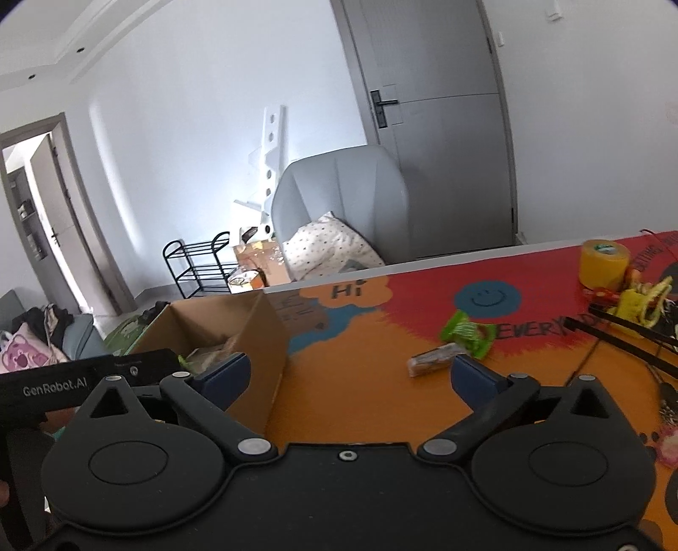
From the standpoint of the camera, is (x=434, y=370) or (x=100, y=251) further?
(x=100, y=251)

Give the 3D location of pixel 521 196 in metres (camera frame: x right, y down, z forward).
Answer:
(1.035, -0.499, 1.659)

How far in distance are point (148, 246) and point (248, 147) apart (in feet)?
4.440

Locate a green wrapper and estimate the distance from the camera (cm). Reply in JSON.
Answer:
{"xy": [466, 333], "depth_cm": 32.1}

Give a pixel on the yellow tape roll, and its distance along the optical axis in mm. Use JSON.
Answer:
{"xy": [604, 265], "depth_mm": 317}

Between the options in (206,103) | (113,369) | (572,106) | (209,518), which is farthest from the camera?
(206,103)

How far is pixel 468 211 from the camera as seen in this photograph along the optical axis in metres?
1.862

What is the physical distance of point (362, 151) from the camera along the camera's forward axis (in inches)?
39.66

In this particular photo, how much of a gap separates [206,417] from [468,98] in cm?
195.0

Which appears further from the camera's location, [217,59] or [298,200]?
[217,59]

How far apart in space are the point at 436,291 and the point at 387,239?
0.583 meters

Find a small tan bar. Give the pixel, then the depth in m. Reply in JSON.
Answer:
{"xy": [434, 359], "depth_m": 0.309}

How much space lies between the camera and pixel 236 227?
73.36 inches

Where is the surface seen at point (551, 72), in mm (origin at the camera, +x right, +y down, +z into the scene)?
(798, -814, 848)

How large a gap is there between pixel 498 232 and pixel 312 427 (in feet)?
6.388

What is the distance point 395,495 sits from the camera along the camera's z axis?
0.044 metres

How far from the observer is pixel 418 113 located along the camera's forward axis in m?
1.622

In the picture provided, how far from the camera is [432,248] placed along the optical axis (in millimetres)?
2025

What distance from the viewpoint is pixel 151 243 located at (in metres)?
2.343

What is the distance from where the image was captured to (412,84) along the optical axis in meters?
1.534
